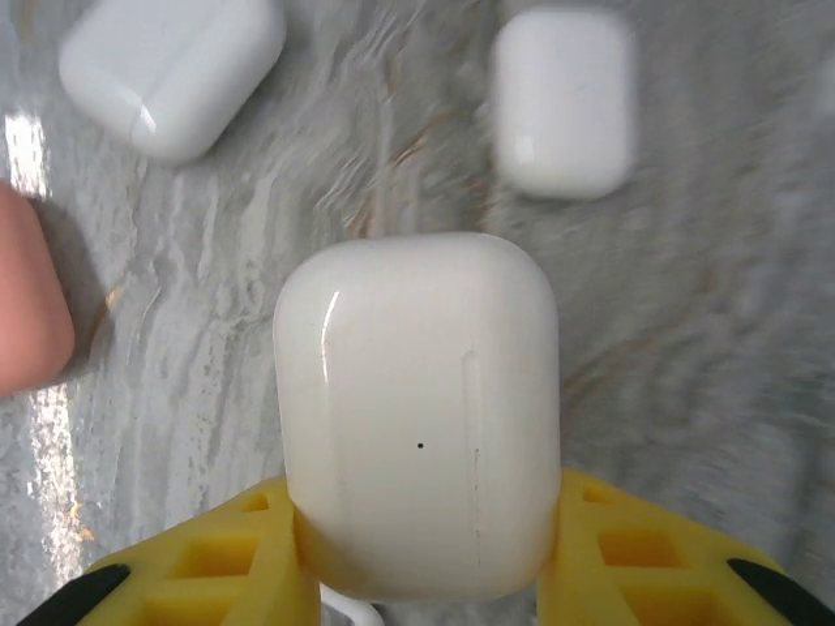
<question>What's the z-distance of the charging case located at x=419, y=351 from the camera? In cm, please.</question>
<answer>Estimated at 7.2 cm.</answer>
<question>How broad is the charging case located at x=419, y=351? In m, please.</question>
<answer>The charging case located at x=419, y=351: about 0.041 m.</answer>
